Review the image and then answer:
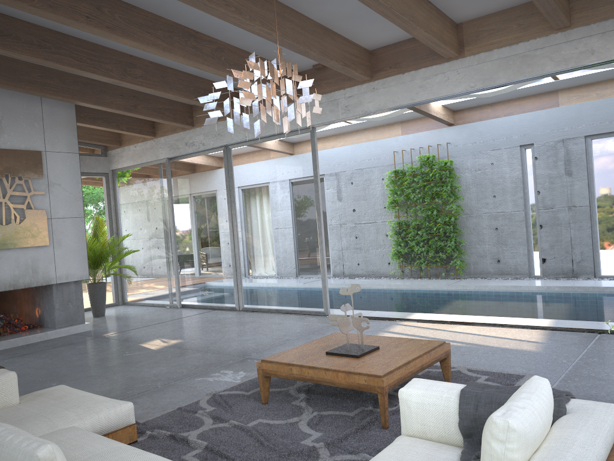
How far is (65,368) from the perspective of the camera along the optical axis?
5.72m

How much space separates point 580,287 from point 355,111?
4.70 metres

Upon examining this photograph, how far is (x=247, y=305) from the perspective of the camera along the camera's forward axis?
8.74 meters

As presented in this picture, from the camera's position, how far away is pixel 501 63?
19.2 feet

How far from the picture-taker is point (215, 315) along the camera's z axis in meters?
8.53

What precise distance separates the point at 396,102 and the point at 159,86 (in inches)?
123

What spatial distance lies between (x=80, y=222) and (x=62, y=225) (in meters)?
0.28

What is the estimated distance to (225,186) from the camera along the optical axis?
8.90m

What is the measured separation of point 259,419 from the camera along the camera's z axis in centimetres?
373

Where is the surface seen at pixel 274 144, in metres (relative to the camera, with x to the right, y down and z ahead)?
(-0.49, -1.32, 8.16)

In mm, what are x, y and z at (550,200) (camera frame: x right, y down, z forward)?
(4403, -537, 9629)

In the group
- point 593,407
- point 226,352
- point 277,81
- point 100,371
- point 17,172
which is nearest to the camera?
point 593,407

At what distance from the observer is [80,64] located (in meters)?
6.23

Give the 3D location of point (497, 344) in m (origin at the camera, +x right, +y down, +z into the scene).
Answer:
(1.91, 1.14, 5.34)

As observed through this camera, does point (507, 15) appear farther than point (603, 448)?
Yes

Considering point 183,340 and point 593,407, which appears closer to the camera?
point 593,407

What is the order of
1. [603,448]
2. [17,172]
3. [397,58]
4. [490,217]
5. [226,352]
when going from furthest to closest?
[490,217], [17,172], [397,58], [226,352], [603,448]

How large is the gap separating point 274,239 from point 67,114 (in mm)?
3607

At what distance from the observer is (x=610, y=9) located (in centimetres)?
517

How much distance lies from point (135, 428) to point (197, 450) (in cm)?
49

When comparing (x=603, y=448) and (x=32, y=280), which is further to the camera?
(x=32, y=280)

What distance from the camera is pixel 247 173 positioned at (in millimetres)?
8561

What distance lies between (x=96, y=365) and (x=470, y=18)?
18.5 feet
